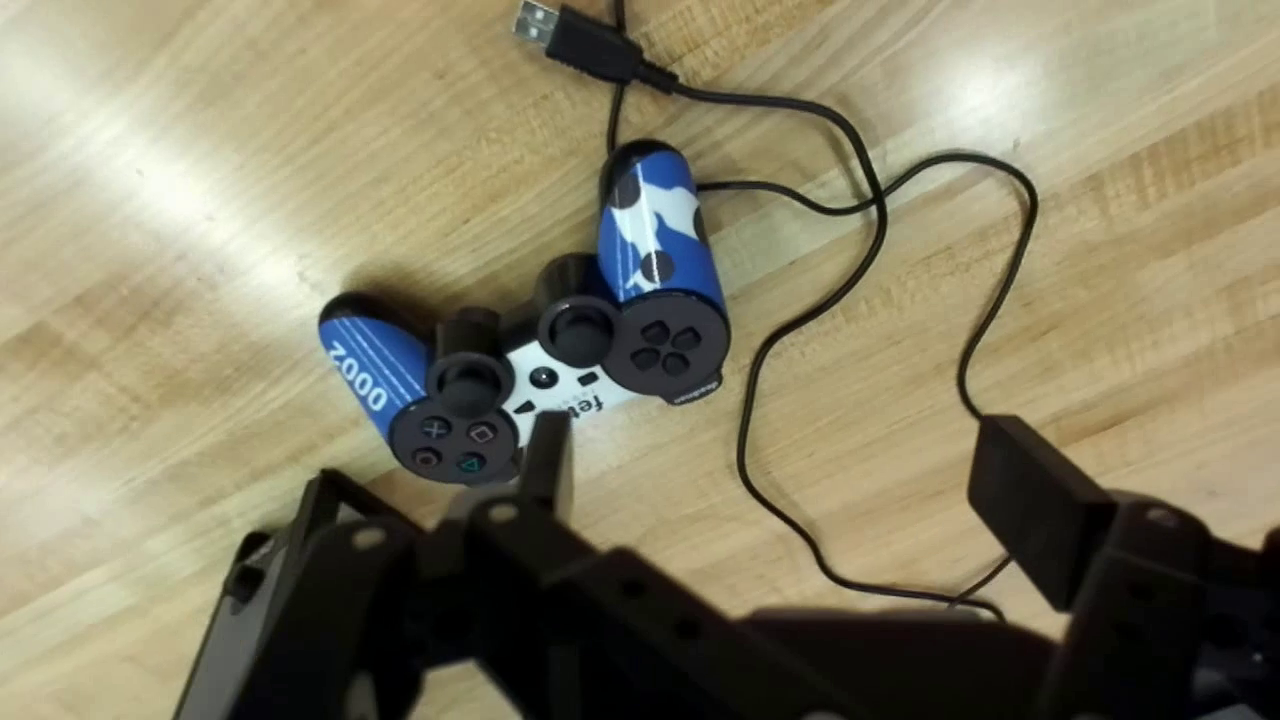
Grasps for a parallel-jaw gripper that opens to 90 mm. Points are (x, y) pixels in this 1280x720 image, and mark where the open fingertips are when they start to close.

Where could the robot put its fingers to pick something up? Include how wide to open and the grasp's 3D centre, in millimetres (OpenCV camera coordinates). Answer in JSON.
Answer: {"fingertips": [[499, 268], [613, 416]], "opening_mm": 75, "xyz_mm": [-30, -5, 274]}

